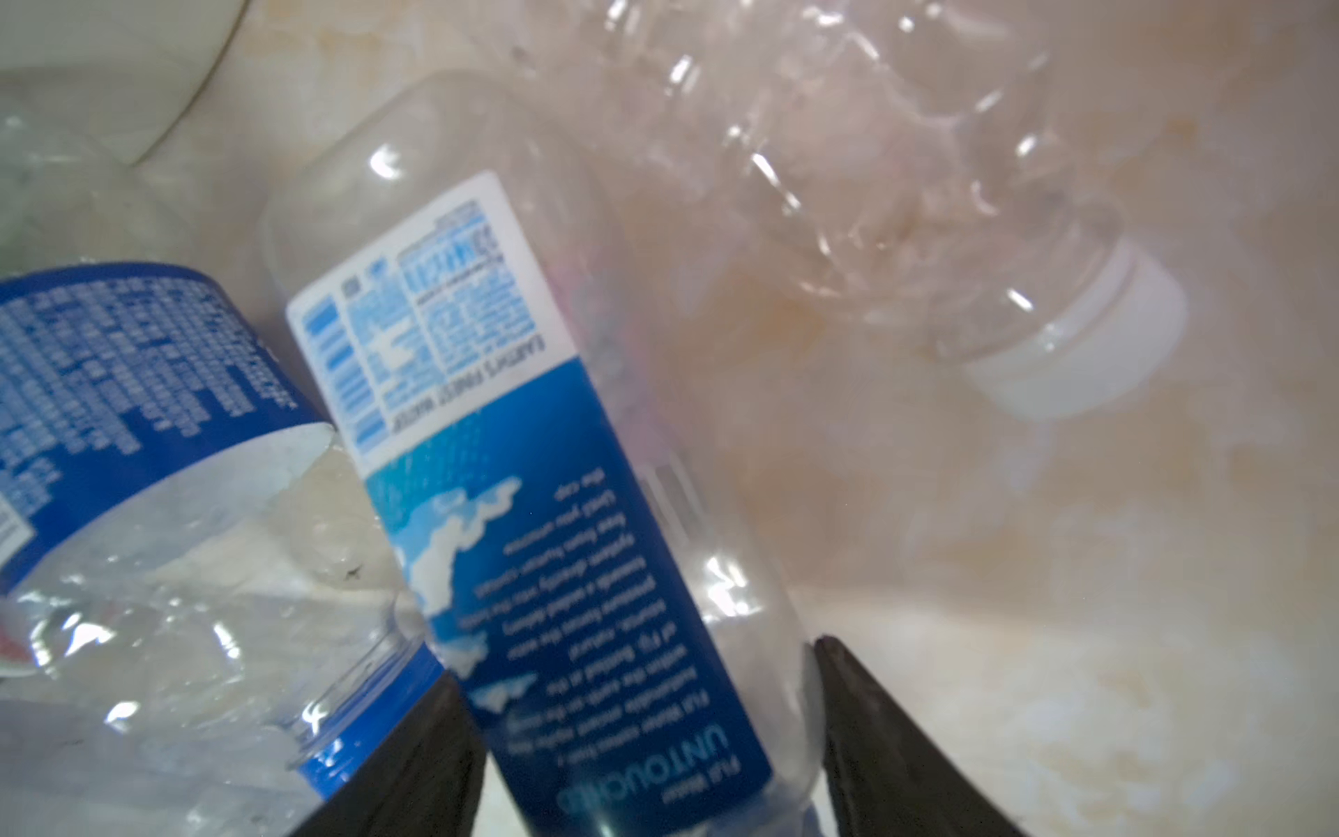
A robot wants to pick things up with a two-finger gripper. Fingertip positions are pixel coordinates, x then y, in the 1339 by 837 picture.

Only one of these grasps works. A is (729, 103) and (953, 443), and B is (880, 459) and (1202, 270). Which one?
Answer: B

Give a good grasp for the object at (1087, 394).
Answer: [[884, 382], [1101, 218]]

